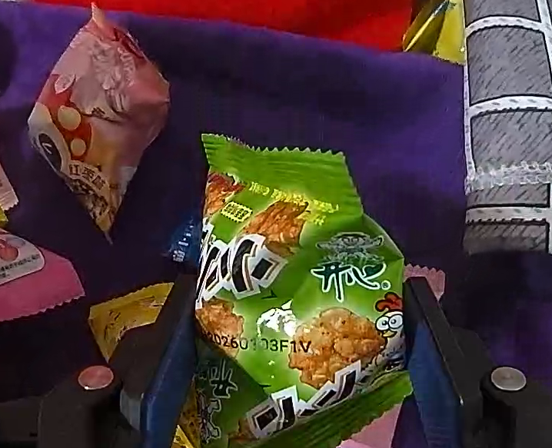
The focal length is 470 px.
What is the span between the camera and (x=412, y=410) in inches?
6.22

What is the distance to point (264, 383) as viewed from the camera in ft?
0.321

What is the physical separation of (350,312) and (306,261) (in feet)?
0.046

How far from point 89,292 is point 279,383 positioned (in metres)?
0.122

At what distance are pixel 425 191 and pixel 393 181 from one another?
1.5 centimetres

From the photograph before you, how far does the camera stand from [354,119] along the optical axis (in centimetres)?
21.3

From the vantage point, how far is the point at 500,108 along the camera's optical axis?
0.521ft

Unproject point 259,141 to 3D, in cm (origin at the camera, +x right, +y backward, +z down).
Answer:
(-0.8, -21.6, -3.8)

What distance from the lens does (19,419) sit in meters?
0.069

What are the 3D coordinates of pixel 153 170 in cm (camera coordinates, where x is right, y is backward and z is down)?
(-5.7, -21.3, -2.4)

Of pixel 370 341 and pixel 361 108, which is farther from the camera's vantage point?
pixel 361 108

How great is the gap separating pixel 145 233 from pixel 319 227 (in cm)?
11.9

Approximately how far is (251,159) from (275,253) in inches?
1.10

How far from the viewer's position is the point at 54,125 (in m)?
0.171

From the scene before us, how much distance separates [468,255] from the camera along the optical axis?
178mm

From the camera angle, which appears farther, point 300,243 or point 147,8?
point 147,8

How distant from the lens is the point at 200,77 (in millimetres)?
229

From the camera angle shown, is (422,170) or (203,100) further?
(203,100)

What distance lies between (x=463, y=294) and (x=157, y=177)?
0.141 metres

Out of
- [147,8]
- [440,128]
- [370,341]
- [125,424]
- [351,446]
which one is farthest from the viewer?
[147,8]

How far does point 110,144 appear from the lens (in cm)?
18.1

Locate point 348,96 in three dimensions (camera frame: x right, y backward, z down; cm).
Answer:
(3.3, -21.1, -5.8)

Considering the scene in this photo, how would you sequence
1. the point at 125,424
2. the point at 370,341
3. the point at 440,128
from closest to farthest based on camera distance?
the point at 125,424 < the point at 370,341 < the point at 440,128
